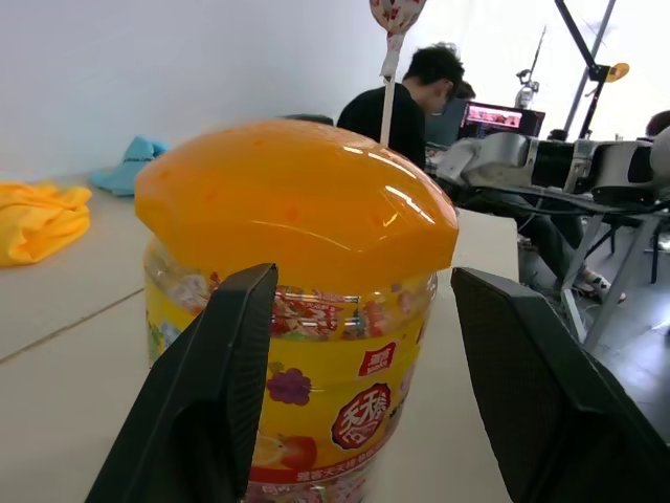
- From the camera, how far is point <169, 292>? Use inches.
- Depth: 5.5 inches.
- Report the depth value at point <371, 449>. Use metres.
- It's 0.170 metres away.
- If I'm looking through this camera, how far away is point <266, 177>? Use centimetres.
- Its depth is about 13.3 centimetres.
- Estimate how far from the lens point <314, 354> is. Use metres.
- Estimated at 0.133 metres.
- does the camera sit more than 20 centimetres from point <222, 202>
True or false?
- False.
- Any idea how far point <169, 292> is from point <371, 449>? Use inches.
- My estimate is 4.0 inches.
